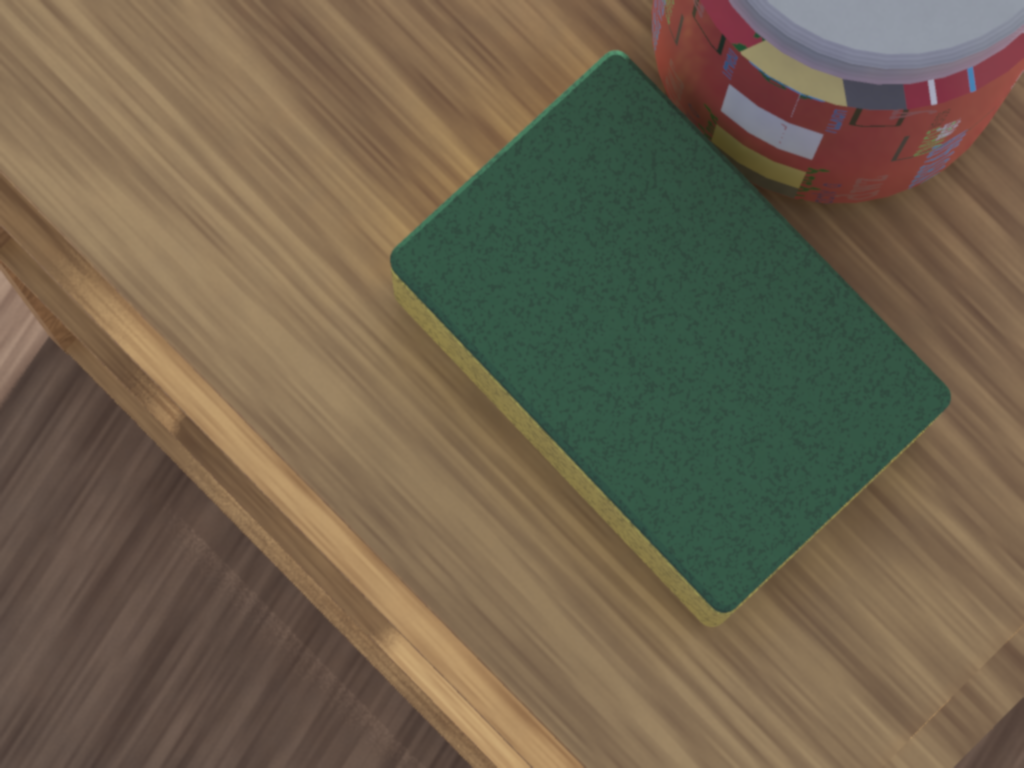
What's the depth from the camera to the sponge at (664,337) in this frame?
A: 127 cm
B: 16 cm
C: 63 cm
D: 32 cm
C

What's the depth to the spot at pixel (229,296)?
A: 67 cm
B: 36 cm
A

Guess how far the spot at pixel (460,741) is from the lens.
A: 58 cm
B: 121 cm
B

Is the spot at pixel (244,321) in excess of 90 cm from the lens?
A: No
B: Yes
A

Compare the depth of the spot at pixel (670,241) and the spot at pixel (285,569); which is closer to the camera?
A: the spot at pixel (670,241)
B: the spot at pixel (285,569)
A

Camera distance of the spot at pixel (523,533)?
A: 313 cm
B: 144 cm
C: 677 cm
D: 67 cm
D

